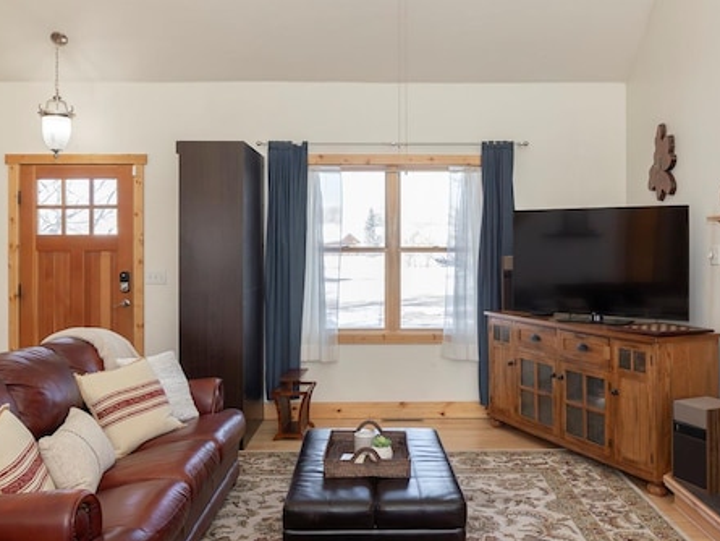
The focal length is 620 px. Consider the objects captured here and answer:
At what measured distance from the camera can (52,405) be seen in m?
2.75

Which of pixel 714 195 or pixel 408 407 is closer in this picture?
pixel 714 195

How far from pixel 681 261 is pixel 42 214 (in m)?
4.91

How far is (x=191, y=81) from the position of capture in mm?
5294

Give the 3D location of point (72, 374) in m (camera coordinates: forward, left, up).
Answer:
(3.08, 1.40, -0.51)

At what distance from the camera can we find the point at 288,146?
5179 millimetres

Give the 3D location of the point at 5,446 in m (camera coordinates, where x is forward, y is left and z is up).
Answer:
(2.18, 1.21, -0.60)

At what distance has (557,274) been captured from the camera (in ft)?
14.4

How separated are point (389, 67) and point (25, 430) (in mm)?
3859

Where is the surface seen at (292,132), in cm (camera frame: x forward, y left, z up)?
(530, 57, 116)

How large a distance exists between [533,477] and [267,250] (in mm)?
2738

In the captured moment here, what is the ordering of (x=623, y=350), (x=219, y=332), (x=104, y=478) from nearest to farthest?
(x=104, y=478) < (x=623, y=350) < (x=219, y=332)

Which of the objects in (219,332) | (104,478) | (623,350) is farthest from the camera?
(219,332)

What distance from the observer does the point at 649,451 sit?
3489mm

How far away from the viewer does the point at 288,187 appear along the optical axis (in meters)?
5.18

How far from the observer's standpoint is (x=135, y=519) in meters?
2.15

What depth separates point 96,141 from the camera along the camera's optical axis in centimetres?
531

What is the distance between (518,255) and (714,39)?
1.83 meters

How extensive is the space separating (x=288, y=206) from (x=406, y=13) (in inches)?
68.6

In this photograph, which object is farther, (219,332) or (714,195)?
(219,332)

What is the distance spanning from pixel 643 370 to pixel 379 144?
2812mm

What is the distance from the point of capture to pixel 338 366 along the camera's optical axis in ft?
17.4
